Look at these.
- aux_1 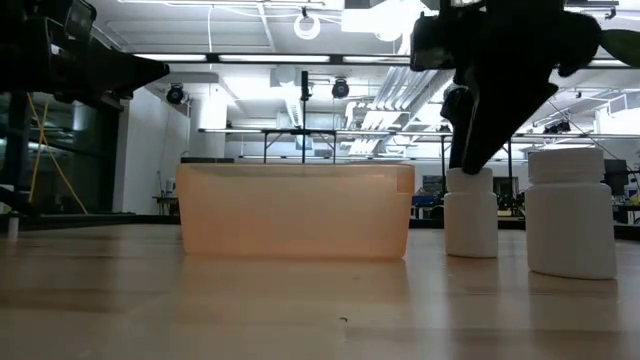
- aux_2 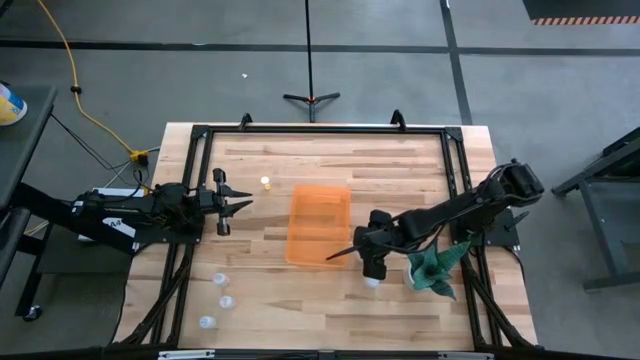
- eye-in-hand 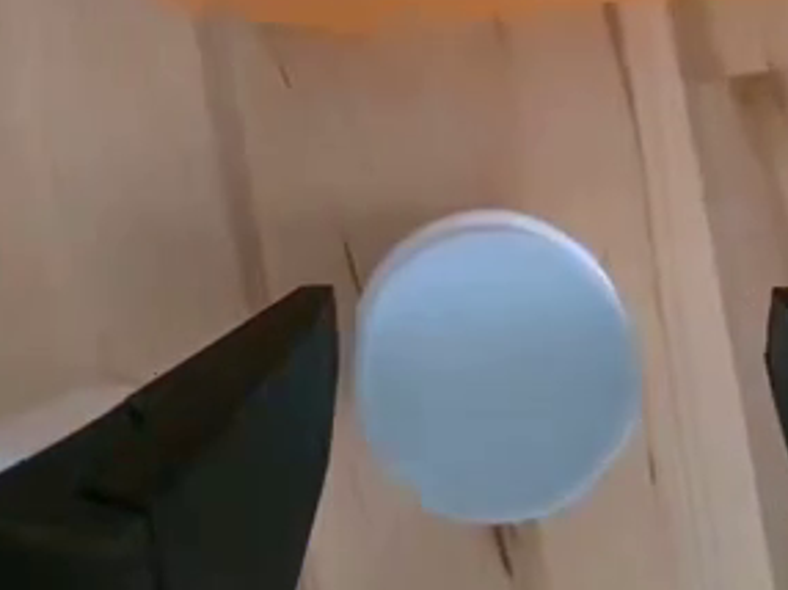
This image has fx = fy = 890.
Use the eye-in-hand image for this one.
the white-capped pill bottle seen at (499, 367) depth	11.0 centimeters.
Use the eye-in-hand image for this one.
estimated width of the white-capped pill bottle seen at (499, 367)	3.6 centimeters.
